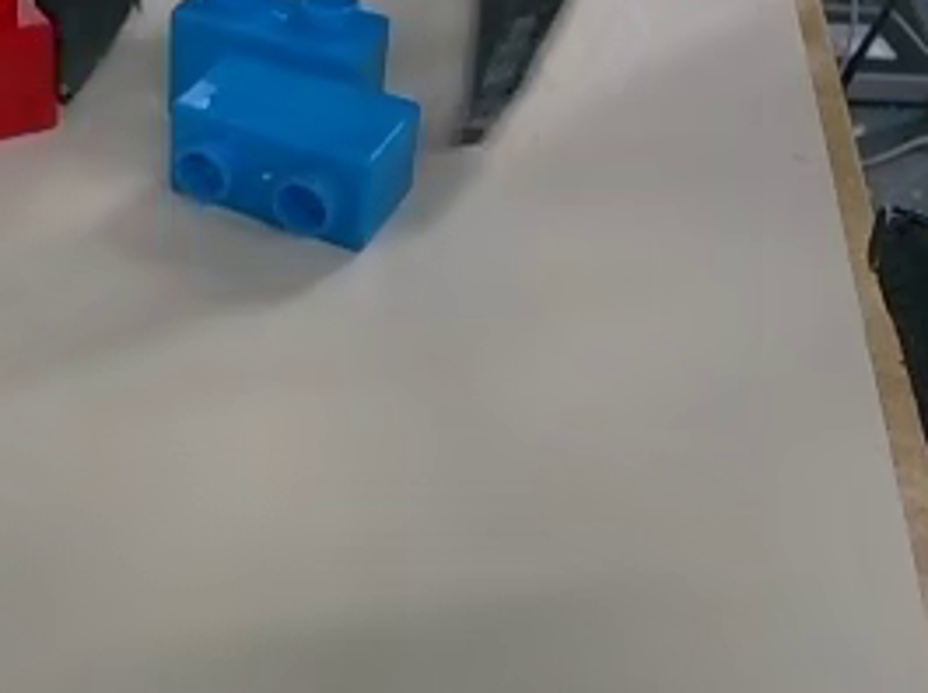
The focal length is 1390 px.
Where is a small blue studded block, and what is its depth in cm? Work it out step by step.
Position in the image: (320, 29)
Edge pixels: (174, 30), (388, 23)
Span in the image = √((388 - 174)² + (30 - 23)²) = 214 px
Real span ≈ 3.3 cm
Depth = focal length · real span / span in the image = 1390 · 3.3 / 214 = 21.4 cm
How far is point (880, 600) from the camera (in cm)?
14.9
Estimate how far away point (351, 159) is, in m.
0.189
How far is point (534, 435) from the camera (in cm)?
16.9
